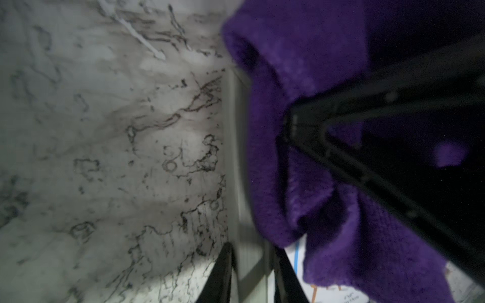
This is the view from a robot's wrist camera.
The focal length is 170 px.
Q1. If the gripper were to line up with the soft purple cloth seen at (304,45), would it shift left or right? Tell me briefly.
A1. Right, that's it.

Q2. For the hand to aim right at the soft purple cloth, up or down according to its camera? Tell me briefly.
A2. The gripper should go up.

